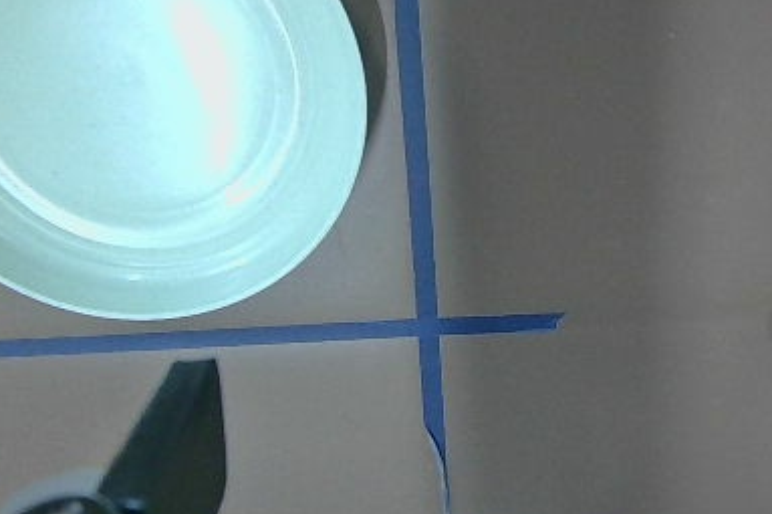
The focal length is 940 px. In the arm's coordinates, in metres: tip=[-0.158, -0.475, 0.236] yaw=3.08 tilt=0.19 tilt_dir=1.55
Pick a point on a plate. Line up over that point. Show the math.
Plate: at (107, 71)
Going straight down, the gripper lands at: (469, 20)
Gap right in the picture ≈ -0.146 m
Gap up in the picture ≈ -0.016 m
Picture right, in the arm's axes = (cos(yaw), sin(yaw)) = (cos(3.08), sin(3.08)) = (-0.998, 0.062)
Picture up, in the arm's axes = (-sin(yaw), cos(yaw)) = (-0.062, -0.998)
Move = gap right * picture right + gap up * picture up = -0.146 * (-0.998, 0.062) + (-0.016) * (-0.062, -0.998) = (0.147, 0.007) m
Target = tip + move = (-0.158, -0.475) + (0.147, 0.007) = (-0.011, -0.468) m
Length of the move = sqrt(0.147^2 + 0.007^2) = 0.147 m
Lined up already (within 0.02 m)? 0.147 >= 0.02, so no
